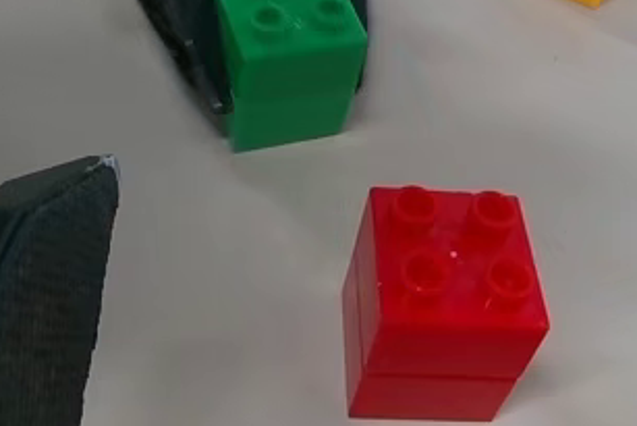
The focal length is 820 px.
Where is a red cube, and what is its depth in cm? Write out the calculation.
Pixel: (440, 300)
Opposite edges: (446, 192), (446, 420)
Apparent size = 420 - 192 = 228 px
Real size ≈ 4.4 cm
Distance from the camera = focal length * real size / apparent size = 820 * 4.4 / 228 = 15.8 cm
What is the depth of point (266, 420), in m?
0.154
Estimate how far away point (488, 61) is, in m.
0.240
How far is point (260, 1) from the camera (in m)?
0.195
